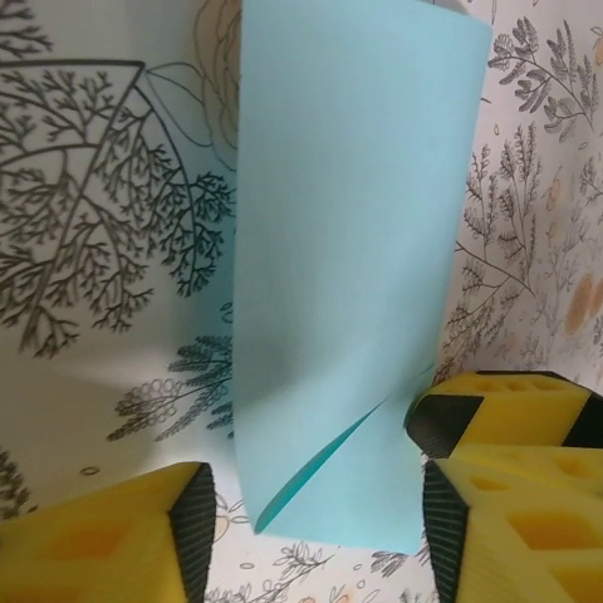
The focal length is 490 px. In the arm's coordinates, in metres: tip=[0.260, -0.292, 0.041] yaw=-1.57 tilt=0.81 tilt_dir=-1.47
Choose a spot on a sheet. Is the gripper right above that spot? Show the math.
Sheet: pixel (342, 251)
Where the gripper would land: (231, 424)
Offset right in the picture ≈ 0.033 m
Offset up in the picture ≈ 0.034 m
Picture right, in the arm's axes = (cos(yaw), sin(yaw)) = (cos(-1.57), sin(-1.57)) = (0.001, -1.000)
Picture up, in the arm's axes = (-sin(yaw), cos(yaw)) = (1.000, 0.001)
Move = offset right × picture right + offset up × picture up = 0.033 × (0.001, -1.000) + 0.034 × (1.000, 0.001) = (0.034, -0.033) m
New position = tip + move = (0.260, -0.292) + (0.034, -0.033) = (0.294, -0.325) m
Distance to move = √(0.034² + (-0.033)²) = 0.047 m
Lined up (within 0.02 m)? 0.047 ≥ 0.02, so no
